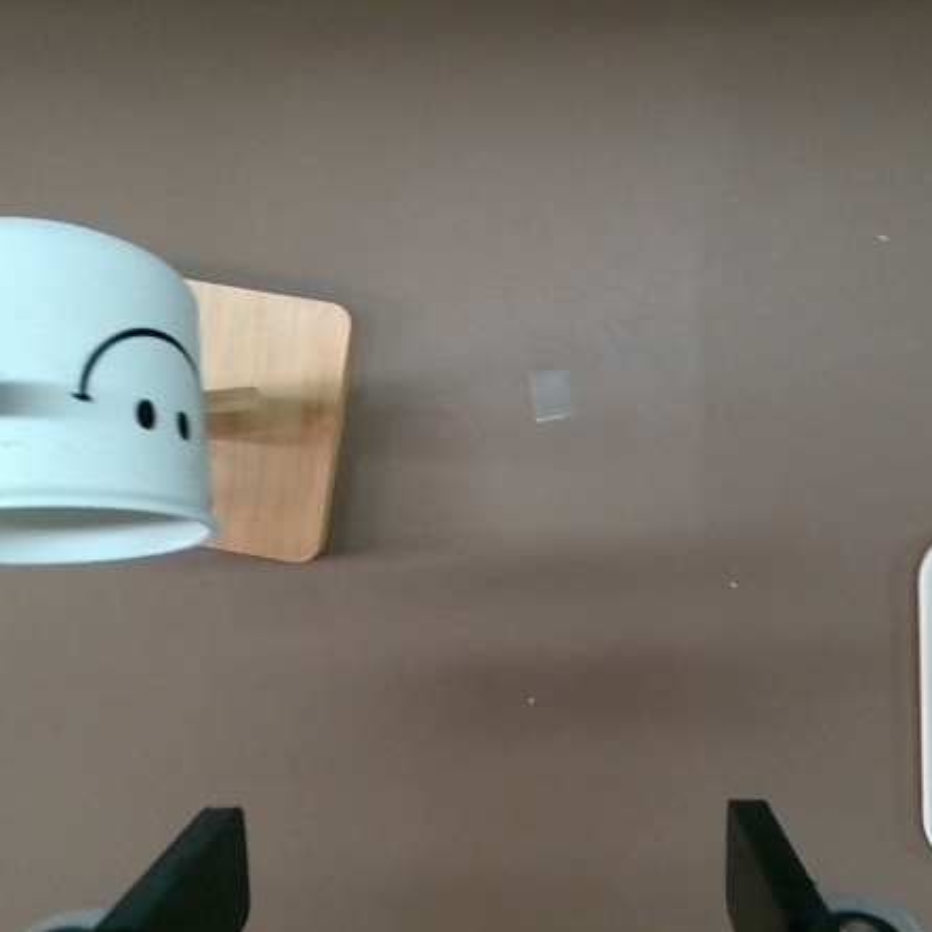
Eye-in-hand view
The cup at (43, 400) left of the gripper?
Yes
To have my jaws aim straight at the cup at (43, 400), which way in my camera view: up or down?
Up
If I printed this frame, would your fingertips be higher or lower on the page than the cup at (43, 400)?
Lower
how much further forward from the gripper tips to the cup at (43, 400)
6.1 cm
